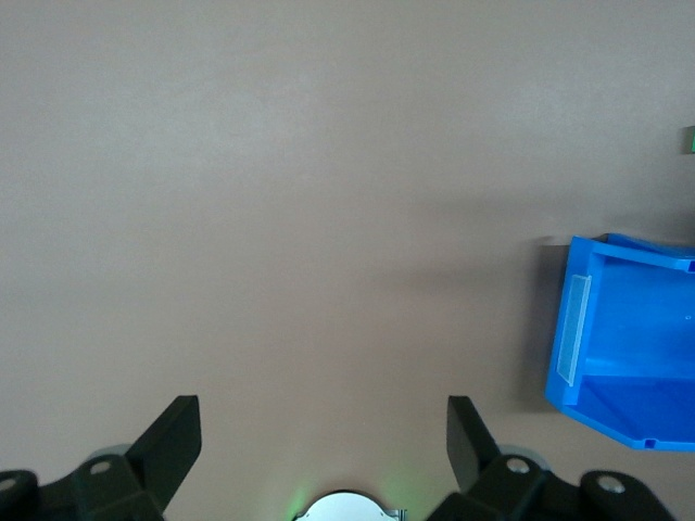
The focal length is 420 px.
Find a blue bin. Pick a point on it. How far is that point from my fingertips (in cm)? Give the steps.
Where the fingertips would meet: pixel (324, 424), depth ≈ 16.4 cm
Blue bin: pixel (621, 375), depth ≈ 64.4 cm
Forward = object depth - fingertip depth = 64.4 - 16.4 = 48.0 cm
Right of the fingertips ≈ 42.9 cm
Down from the fingertips ≈ 10.8 cm
Straight-line distance = sqrt(forward^2 + right^2 + down^2) = sqrt(48.0^2 + 42.9^2 + 10.8^2) = 65.3 cm
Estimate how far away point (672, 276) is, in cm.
60.4
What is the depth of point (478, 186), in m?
0.579
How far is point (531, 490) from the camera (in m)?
0.096
